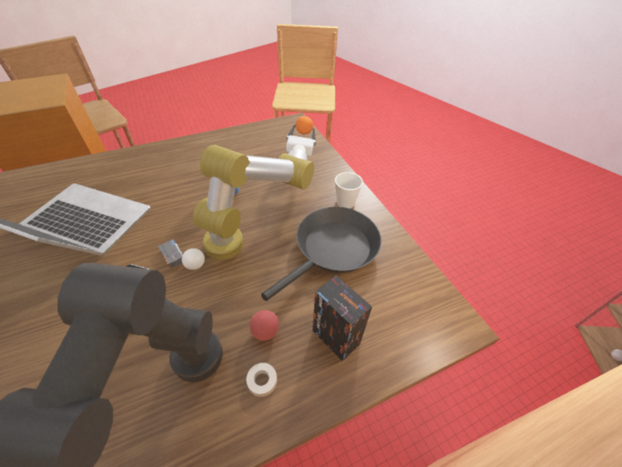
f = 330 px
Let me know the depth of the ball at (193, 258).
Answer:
851 millimeters
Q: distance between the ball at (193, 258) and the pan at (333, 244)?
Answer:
387 millimeters
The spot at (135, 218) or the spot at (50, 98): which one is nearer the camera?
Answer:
The spot at (135, 218)
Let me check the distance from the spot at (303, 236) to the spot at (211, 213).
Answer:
270 millimeters
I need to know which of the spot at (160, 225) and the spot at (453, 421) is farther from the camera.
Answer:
The spot at (453, 421)
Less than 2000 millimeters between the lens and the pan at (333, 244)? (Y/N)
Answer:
Y
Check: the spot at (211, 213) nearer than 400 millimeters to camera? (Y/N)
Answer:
N
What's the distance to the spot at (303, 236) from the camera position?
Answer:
957 millimeters
